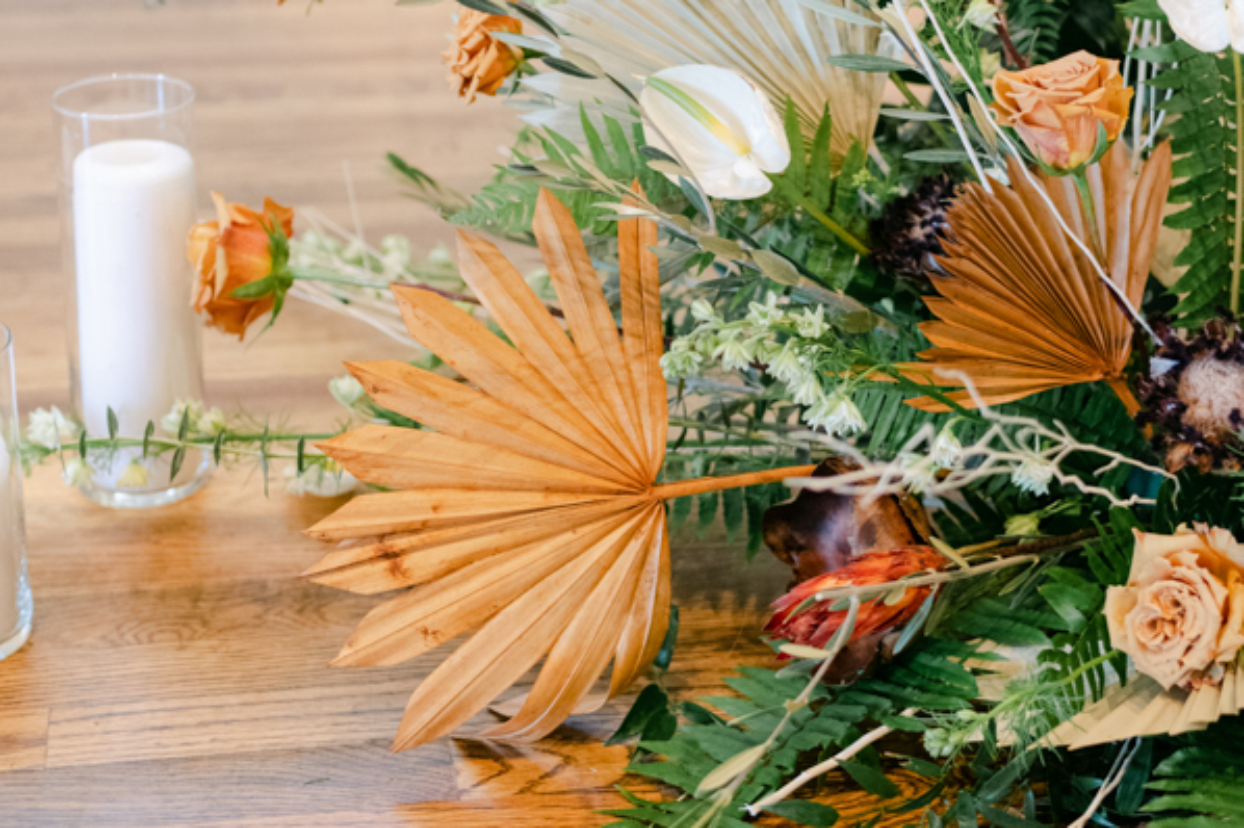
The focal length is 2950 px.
**From the camera, how far is the peach rose bloom at (1184, 606)?
(1) 2.4 m (2) 1.3 m (3) 4.5 m**
2

**the depth at the dried palm fan leaf at (516, 489)?
(1) 1.4 m (2) 6.6 m (3) 0.6 m (4) 3.0 m**
1

**Depth of point (1120, 200) from the viewer?
(1) 1.4 m (2) 0.7 m**
1

**What depth does the camera see point (910, 735) at?
(1) 0.7 m (2) 1.4 m (3) 3.0 m (4) 0.3 m**
2

**I want to know how far the peach rose bloom at (1184, 606) is from the dried palm fan leaf at (516, 489).
(1) 1.1 m (2) 0.3 m (3) 2.0 m (4) 0.6 m**
2

**Checking: how far is point (581, 365) from my camera right now?
(1) 2.6 m (2) 1.4 m**
2

**Distance, point (1120, 200) to point (581, 365)?
(1) 0.4 m (2) 0.3 m**
2

**How far away from the viewer does point (1228, 383) sit?
(1) 1.3 m (2) 5.0 m (3) 2.1 m (4) 3.2 m**
1

